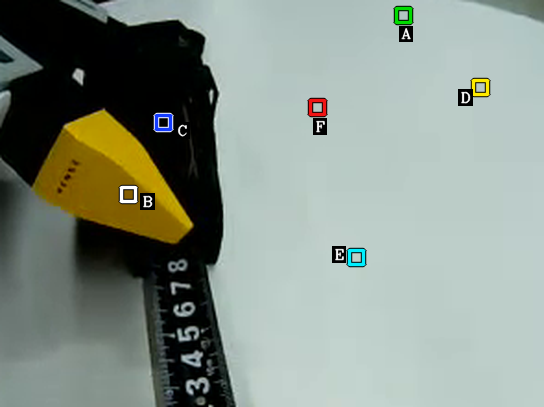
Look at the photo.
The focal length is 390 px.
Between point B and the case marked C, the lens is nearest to point B.
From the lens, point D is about 27 cm away.
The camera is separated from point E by 17 cm.
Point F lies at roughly 23 cm from the camera.
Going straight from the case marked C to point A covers 32 cm.
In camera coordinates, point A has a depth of 36 cm.
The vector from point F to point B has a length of 15 cm.
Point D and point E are 21 cm apart.
